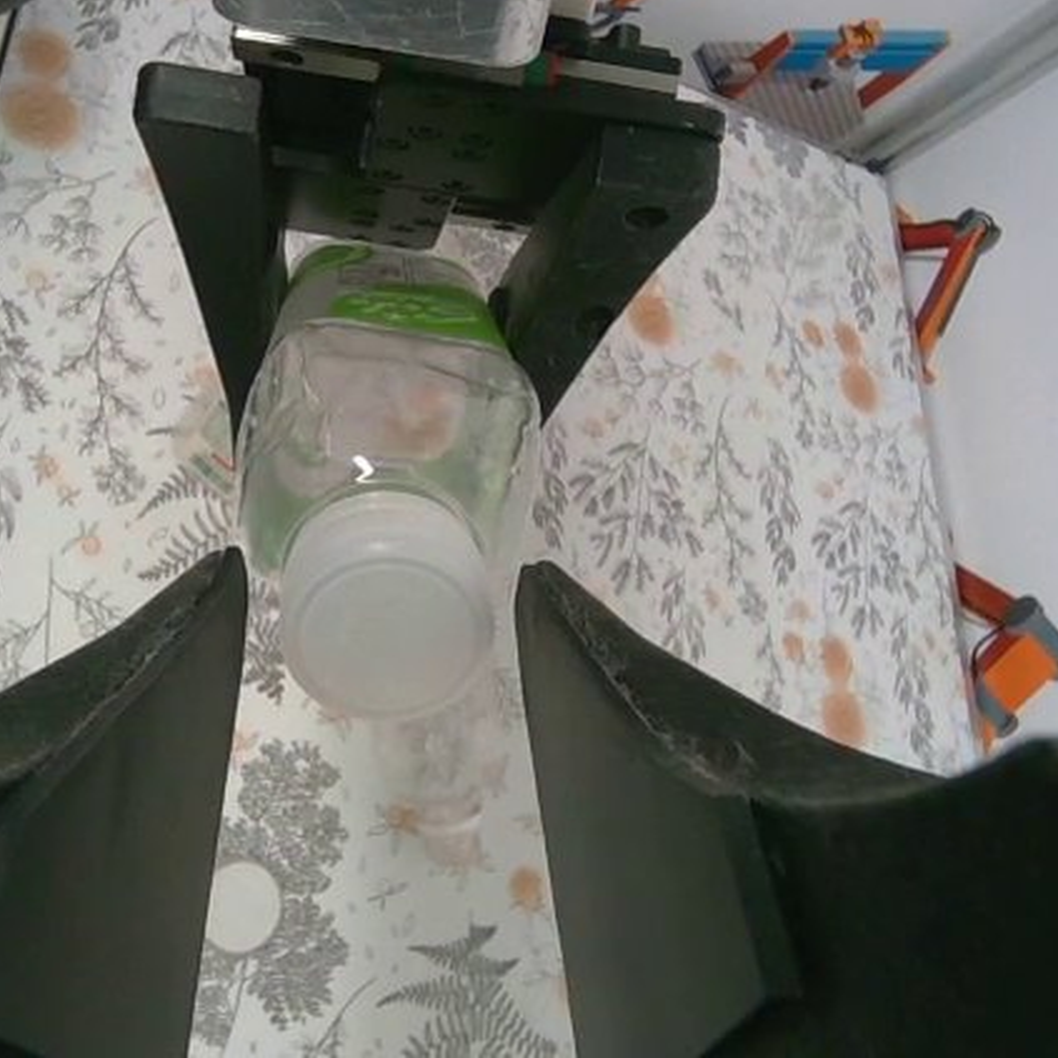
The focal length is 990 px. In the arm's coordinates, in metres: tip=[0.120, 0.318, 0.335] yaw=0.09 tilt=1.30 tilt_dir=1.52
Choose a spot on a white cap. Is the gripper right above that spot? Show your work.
White cap: at (386, 611)
Where the gripper would land: (375, 582)
Error right in the image ≈ 0.004 m
Error up in the image ≈ -0.003 m
Image right, in the arm's axes = (cos(yaw), sin(yaw)) = (cos(0.09), sin(0.09)) = (0.996, 0.090)
Image up, in the arm's axes = (-sin(yaw), cos(yaw)) = (-0.090, 0.996)
Move = error right * image right + error up * image up = 0.004 * (0.996, 0.090) + (-0.003) * (-0.090, 0.996) = (0.004, -0.003) m
Goal = tip + move = (0.120, 0.318) + (0.004, -0.003) = (0.124, 0.315) m
Distance to move = sqrt(0.004^2 + (-0.003)^2) = 0.005 m
Lined up (within 0.02 m)? 0.005 < 0.02, so yes
